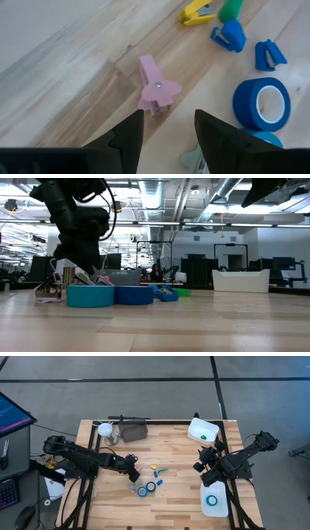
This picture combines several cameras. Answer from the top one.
Operator: What's the along-axis gap between the gripper tips and the pink staple remover near [156, 91]? Answer in a sentence.
Robot: The remaining forward travel before the fingers are even with the pink staple remover near [156, 91] is 2.2 centimetres.
Operator: What's the along-axis gap between the gripper tips and the small yellow stapler near [197, 11]? Answer in a sentence.
Robot: The remaining forward travel before the fingers are even with the small yellow stapler near [197, 11] is 8.9 centimetres.
Operator: how far should the hand go to the side and up or down to be in front of the pink staple remover near [156, 91]
Answer in a sentence.
Robot: The alignment correction needed for the pink staple remover near [156, 91] in the end effector's frame is 1.0 centimetres left and 0.9 centimetres up.
Operator: How far laterally do the gripper fingers have to travel to be aligned with the small yellow stapler near [197, 11]? Answer in a sentence.
Robot: The horizontal offset in the image from the tool tip to the small yellow stapler near [197, 11] is 3.4 centimetres right.
